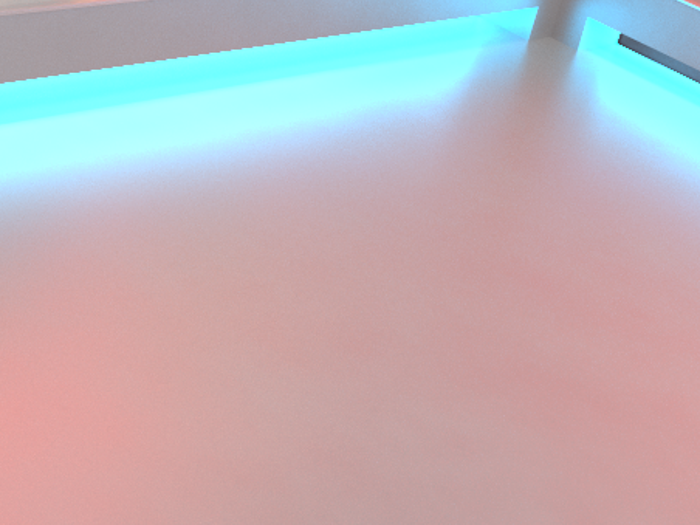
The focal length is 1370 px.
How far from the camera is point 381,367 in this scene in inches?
89.5

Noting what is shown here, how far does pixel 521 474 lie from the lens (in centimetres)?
210

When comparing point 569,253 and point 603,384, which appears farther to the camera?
point 569,253

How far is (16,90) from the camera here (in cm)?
291

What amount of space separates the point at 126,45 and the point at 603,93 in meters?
1.38

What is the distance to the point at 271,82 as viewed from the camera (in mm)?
3238

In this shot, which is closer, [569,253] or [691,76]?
[569,253]

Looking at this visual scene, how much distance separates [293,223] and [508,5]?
137cm

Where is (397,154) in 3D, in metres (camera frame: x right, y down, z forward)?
(0.10, -0.24, 3.03)

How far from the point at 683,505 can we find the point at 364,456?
1.64 feet

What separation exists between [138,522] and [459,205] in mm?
1264

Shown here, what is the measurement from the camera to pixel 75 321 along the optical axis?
220cm

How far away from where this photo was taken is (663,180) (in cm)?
322

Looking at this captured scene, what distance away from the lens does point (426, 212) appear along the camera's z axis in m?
2.81

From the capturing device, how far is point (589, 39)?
392cm

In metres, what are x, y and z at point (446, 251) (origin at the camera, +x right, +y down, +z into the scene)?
(0.19, -0.02, 2.68)

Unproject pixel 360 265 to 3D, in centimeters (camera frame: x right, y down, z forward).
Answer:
(2, 1, 256)

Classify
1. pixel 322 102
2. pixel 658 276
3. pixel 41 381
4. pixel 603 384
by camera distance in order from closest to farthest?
pixel 41 381, pixel 603 384, pixel 658 276, pixel 322 102

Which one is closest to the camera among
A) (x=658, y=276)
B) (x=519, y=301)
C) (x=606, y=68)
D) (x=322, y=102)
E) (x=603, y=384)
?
(x=603, y=384)

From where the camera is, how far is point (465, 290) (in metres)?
2.56

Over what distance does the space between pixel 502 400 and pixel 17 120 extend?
118 cm

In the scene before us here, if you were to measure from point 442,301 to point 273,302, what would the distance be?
0.33m

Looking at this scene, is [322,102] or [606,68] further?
[606,68]
